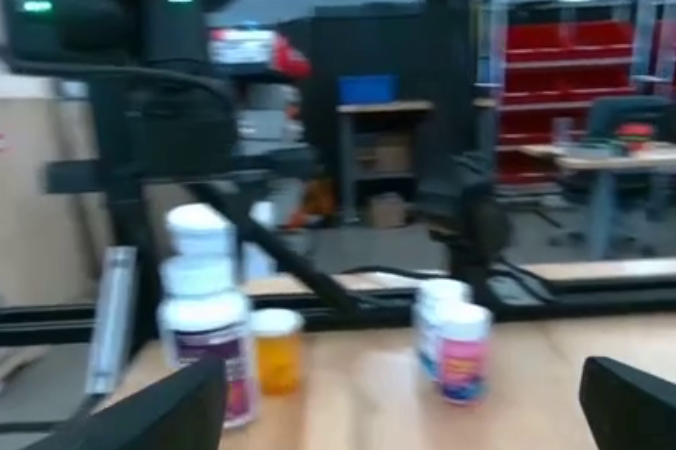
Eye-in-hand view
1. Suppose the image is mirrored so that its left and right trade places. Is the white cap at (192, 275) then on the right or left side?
Right
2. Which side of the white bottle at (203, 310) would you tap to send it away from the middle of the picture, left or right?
Right
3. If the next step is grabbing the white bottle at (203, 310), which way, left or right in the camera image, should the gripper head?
Left
